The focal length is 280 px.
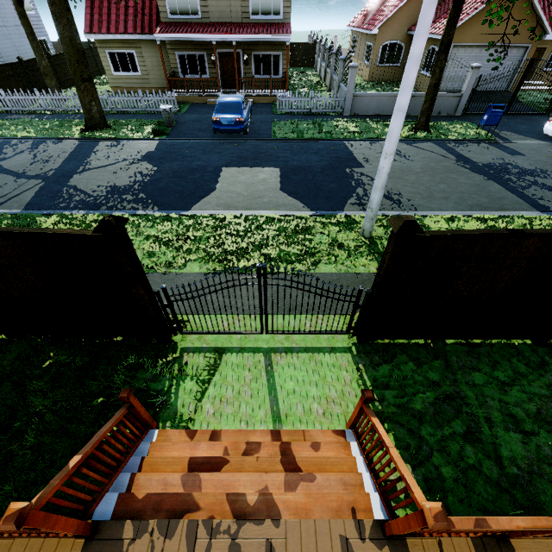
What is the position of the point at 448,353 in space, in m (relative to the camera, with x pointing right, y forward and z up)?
(3.14, 5.02, -1.40)

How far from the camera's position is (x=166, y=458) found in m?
3.39

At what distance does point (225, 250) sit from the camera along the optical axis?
722cm

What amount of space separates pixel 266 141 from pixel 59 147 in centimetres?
967

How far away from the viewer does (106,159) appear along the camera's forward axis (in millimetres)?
11906

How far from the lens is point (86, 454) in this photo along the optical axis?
253 cm

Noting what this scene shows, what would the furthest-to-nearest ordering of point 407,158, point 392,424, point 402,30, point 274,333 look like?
point 402,30 → point 407,158 → point 274,333 → point 392,424

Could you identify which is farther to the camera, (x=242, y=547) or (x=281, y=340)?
(x=281, y=340)

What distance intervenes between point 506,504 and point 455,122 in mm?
18213

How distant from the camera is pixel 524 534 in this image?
92.8 inches

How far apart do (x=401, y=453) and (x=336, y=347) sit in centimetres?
182

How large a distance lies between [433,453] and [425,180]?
9.71 meters

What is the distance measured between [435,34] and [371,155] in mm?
13308

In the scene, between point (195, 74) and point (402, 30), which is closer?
point (195, 74)

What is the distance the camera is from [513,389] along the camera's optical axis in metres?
4.50

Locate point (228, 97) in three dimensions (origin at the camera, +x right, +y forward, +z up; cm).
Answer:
(-239, 1380, 890)

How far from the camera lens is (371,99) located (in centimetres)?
1622

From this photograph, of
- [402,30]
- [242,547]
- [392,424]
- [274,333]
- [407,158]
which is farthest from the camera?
[402,30]

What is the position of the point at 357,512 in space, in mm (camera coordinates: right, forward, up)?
(825, 2795, -2398)

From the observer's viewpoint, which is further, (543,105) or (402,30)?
(402,30)

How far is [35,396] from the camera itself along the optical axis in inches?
172

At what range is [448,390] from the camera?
14.7 ft

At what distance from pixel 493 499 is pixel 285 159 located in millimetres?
11850
